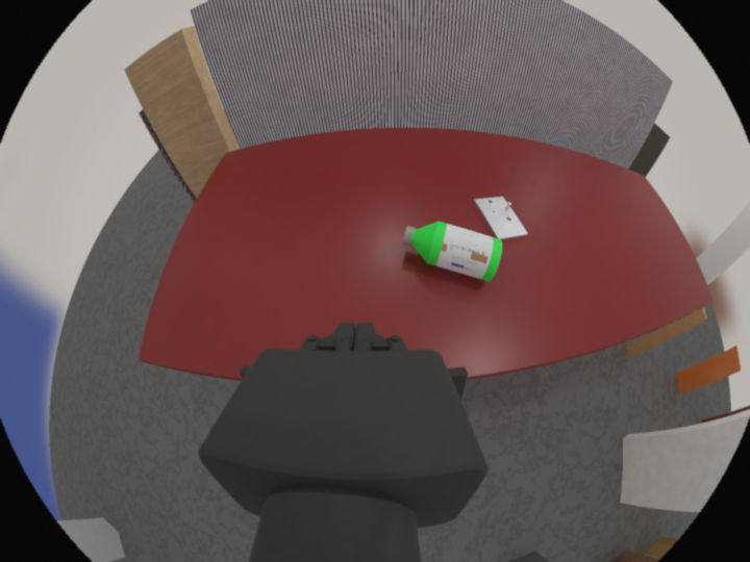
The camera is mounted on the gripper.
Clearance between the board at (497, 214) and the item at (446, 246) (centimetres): 4.6 centimetres
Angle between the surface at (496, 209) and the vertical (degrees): 90°
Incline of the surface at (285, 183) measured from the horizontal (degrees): 0°
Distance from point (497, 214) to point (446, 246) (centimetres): 19.2 centimetres
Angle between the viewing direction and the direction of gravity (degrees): 29°
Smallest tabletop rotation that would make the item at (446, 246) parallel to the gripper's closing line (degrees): 21°
